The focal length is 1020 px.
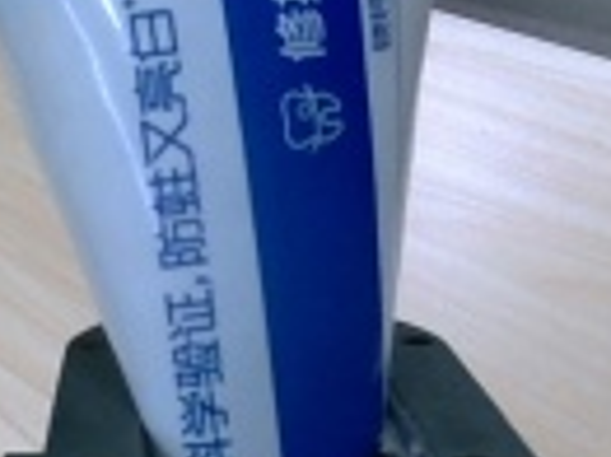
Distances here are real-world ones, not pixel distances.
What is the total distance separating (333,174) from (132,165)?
0.015 m

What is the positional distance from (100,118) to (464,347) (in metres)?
0.207

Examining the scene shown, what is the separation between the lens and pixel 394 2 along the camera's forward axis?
0.254 feet

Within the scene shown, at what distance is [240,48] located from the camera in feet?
0.242

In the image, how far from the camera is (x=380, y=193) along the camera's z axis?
0.260 feet

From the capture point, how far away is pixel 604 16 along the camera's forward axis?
67.51 inches

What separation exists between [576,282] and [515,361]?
35mm

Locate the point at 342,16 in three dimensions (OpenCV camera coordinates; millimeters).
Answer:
(2, -15, 75)

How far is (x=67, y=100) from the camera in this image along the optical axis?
7.6 centimetres

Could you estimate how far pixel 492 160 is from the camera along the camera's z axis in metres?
0.334

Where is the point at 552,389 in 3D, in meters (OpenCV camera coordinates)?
(0.060, 0.040, 0.257)

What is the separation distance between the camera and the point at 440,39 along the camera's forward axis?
0.396 metres

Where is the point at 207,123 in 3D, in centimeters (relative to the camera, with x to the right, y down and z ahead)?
(-0.7, -0.8, 7.5)

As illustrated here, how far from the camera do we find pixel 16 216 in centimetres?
33.8

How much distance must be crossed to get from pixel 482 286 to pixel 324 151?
0.218m

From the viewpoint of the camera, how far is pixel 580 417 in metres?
0.249

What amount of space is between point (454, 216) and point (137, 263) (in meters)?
0.243
